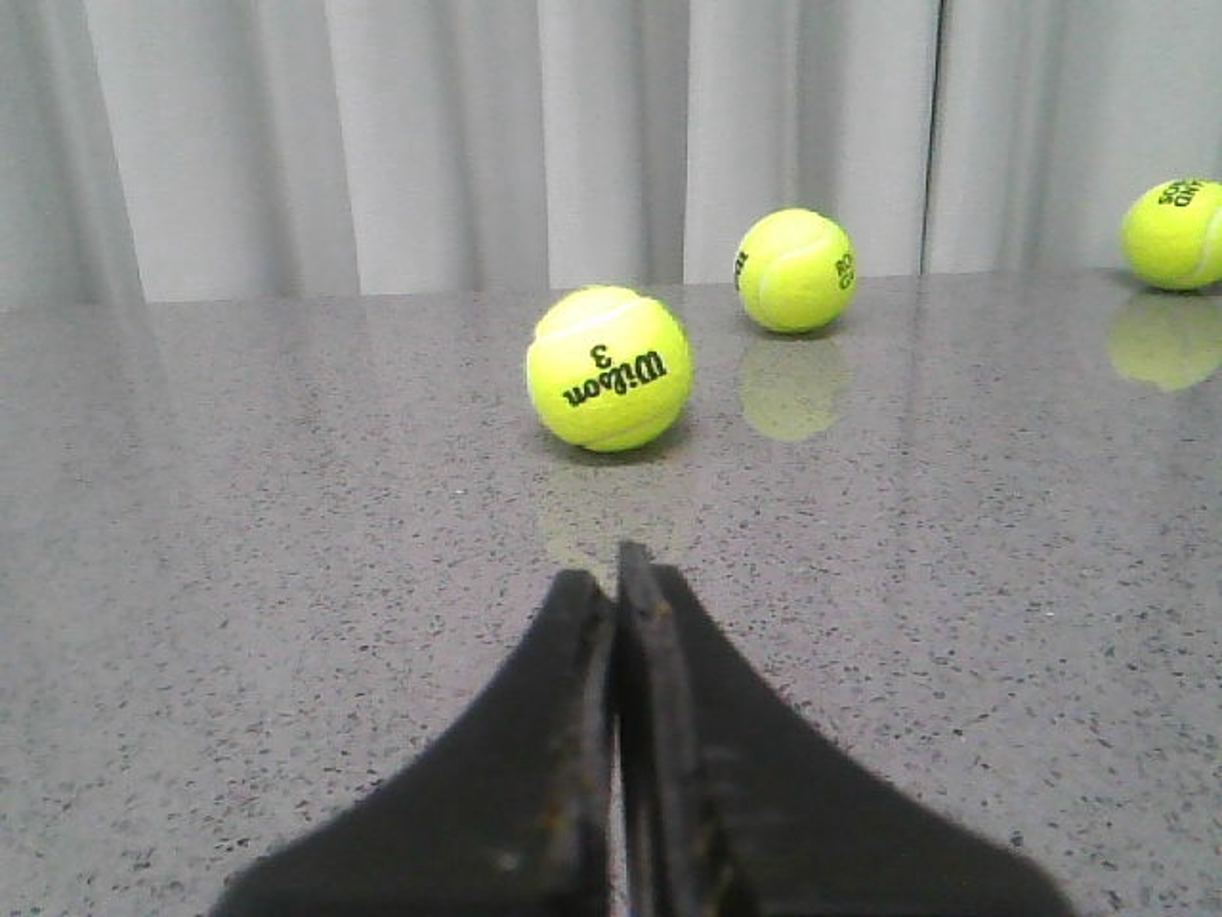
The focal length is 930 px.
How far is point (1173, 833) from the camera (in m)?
0.197
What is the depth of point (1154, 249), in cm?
56.4
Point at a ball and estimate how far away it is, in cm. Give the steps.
Pixel: (608, 358)
Edge pixels: (526, 369), (692, 369)
Apparent span = 692 - 526 = 166 px
Real span ~ 6.8 cm
Distance = focal length * real span / apparent span = 930 * 6.8 / 166 = 38.1 cm
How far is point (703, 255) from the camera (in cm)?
66.2
